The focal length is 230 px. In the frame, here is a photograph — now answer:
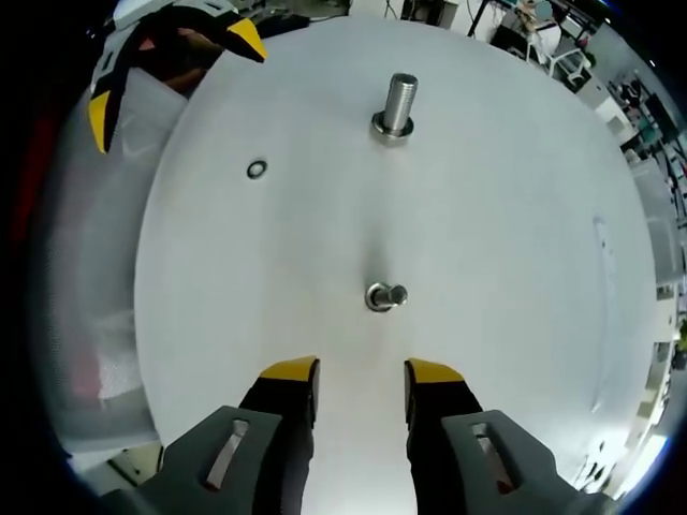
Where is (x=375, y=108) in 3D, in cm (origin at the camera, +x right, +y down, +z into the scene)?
(2.3, -15.0, 18.7)

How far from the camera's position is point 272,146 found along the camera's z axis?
176 mm

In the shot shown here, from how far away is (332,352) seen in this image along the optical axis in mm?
147

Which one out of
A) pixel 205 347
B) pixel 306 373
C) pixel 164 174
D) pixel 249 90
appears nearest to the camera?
pixel 306 373

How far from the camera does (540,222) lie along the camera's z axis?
173 millimetres

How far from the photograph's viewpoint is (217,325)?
0.484 feet

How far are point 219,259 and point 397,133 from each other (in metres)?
0.173

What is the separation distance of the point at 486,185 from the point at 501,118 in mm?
129

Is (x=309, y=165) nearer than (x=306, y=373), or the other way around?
(x=306, y=373)

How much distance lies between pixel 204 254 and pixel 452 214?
20.3 cm

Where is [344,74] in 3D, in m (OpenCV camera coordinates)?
(-0.009, -0.217, 0.199)

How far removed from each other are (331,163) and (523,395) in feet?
0.905

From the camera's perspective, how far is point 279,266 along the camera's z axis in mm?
157

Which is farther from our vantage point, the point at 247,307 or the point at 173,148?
the point at 173,148

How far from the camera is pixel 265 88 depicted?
0.635ft

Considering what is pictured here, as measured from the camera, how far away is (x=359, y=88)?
193 millimetres

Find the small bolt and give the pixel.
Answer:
(383, 294)

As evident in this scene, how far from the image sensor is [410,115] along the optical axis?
0.187 metres
